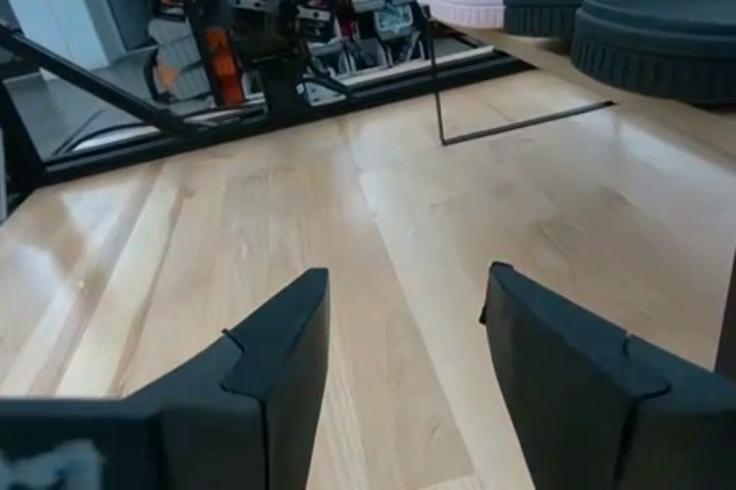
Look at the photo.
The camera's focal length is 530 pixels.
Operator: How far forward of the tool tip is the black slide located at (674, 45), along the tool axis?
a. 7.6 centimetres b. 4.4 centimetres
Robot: a
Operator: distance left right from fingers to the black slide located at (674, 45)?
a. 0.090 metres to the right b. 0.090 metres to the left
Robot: a
